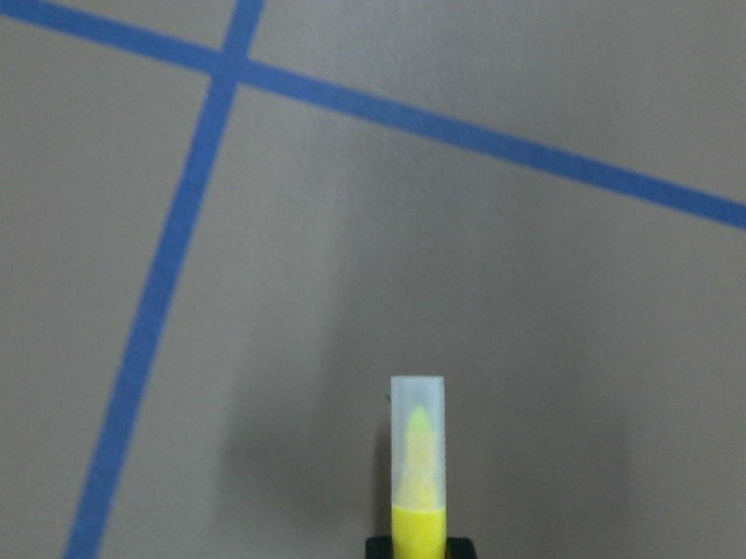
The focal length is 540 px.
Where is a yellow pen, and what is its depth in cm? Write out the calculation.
Location: (417, 398)
Opposite edges: (391, 467), (444, 467)
Span in the image = 444 - 391 = 53 px
True span ≈ 1.4 cm
Distance from the camera = focal length × true span / span in the image = 540 × 1.4 / 53 = 14.3 cm
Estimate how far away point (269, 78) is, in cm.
19.3
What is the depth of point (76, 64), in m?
0.19
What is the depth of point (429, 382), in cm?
14.5
